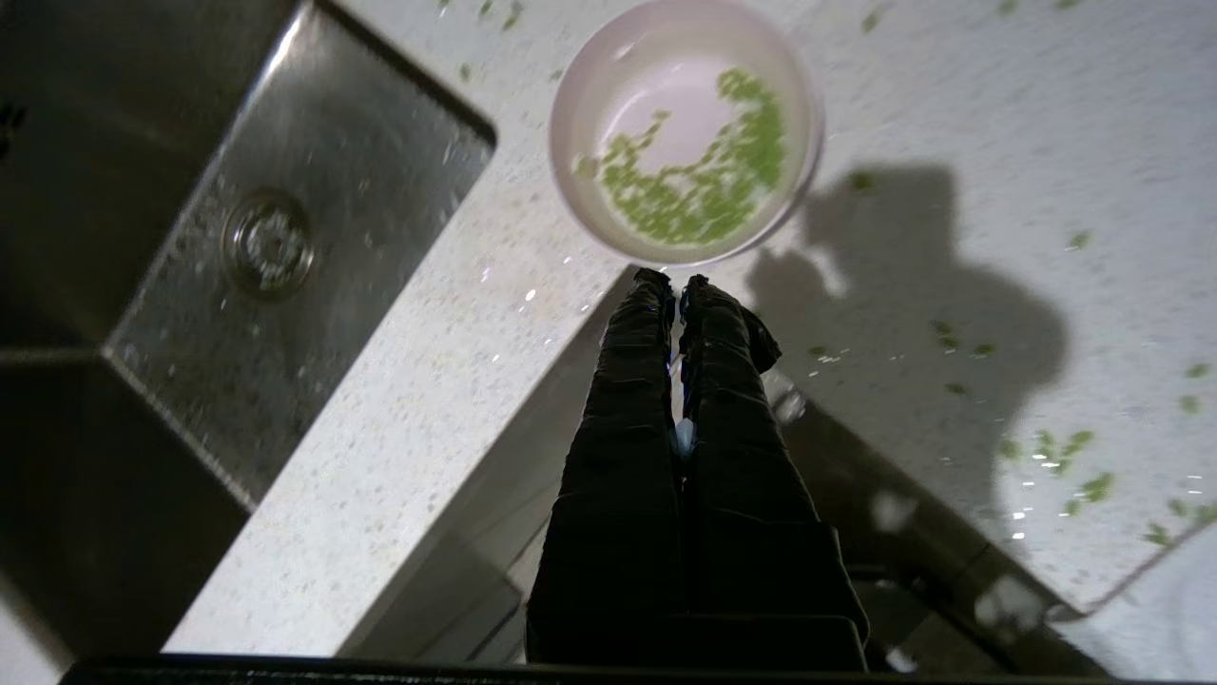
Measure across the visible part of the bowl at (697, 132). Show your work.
Real size ≈ 12.9 cm
Endpoints: (550, 132), (822, 132)
Size in pixels = 822 - 550 = 272 px
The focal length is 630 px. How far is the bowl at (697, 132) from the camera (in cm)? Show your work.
Depth = focal length * real size / size in pixels = 630 * 12.9 / 272 = 29.9 cm
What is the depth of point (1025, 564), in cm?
28.8
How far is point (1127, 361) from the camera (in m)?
0.273
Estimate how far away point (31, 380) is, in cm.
62.8
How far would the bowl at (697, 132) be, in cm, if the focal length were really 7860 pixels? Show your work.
Depth = focal length * real size / size in pixels = 7860 * 12.9 / 272 = 372.8 cm
